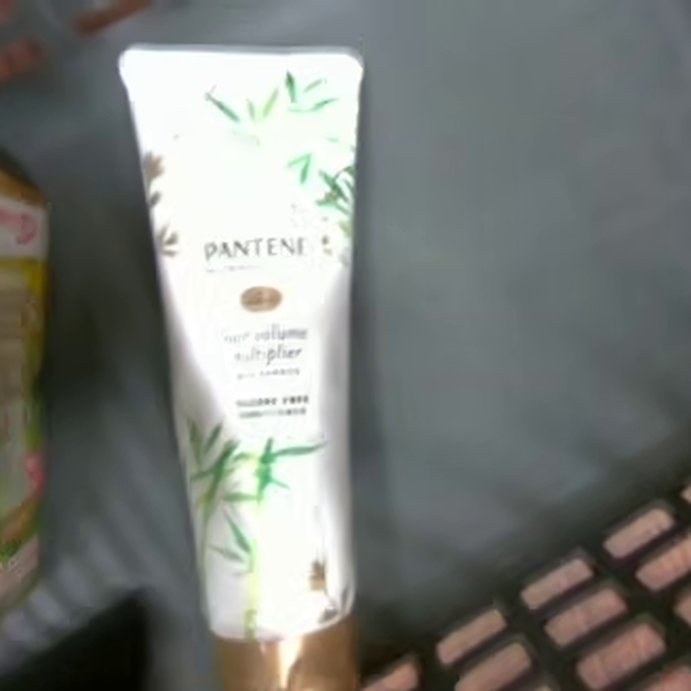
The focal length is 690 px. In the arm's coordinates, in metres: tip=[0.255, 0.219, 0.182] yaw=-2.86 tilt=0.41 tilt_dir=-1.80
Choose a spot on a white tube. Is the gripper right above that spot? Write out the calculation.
White tube: at (247, 359)
Spot straight below the gripper: (340, 447)
Gap right in the picture ~ -0.028 m
Gap up in the picture ~ 0.028 m
Picture right, in the arm's axes = (cos(yaw), sin(yaw)) = (cos(-2.86), sin(-2.86)) = (-0.961, -0.278)
Picture up, in the arm's axes = (-sin(yaw), cos(yaw)) = (0.278, -0.961)
Move = gap right * picture right + gap up * picture up = -0.028 * (-0.961, -0.278) + 0.028 * (0.278, -0.961) = (0.035, -0.019) m
Target = tip + move = (0.255, 0.219) + (0.035, -0.019) = (0.290, 0.200) m
Distance to move = sqrt(0.035**2 + (-0.019)**2) = 0.040 m
Lined up (within 0.02 m)? 0.040 >= 0.02, so no
